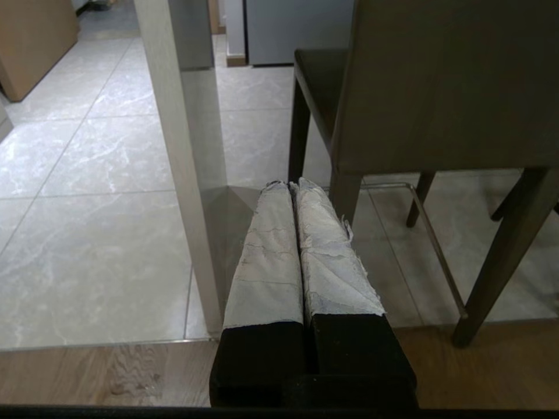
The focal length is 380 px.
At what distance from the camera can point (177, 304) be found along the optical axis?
1025mm

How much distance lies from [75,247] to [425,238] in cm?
112.3

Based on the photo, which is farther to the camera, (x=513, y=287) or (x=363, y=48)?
(x=513, y=287)

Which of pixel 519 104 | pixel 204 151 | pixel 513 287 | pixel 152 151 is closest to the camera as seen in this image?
pixel 519 104

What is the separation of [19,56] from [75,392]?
1.935 metres

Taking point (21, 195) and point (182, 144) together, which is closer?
point (182, 144)

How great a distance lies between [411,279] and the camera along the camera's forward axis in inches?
43.93

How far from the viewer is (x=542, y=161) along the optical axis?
0.591 meters

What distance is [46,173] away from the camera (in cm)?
146.7

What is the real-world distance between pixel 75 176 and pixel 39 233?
1.047 feet

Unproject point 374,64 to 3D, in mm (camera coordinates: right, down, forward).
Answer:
(113, -174, 459)

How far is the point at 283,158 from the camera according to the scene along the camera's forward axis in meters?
1.566

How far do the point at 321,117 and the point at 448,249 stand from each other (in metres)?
0.769

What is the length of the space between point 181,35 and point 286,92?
1.531 m

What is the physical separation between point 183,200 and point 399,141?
369mm

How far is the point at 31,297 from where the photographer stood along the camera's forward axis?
102.7 centimetres

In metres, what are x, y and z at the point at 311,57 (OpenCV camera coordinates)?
(0.068, -0.327, 0.821)

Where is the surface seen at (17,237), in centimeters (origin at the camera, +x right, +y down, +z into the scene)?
(-87.5, 9.2, 119.9)

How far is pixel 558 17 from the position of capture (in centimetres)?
44.5

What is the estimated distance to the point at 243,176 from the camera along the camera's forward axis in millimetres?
1475

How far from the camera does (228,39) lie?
2.193 meters

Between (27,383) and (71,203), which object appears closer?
(27,383)

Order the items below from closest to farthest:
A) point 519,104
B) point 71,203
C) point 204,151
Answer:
point 519,104
point 204,151
point 71,203
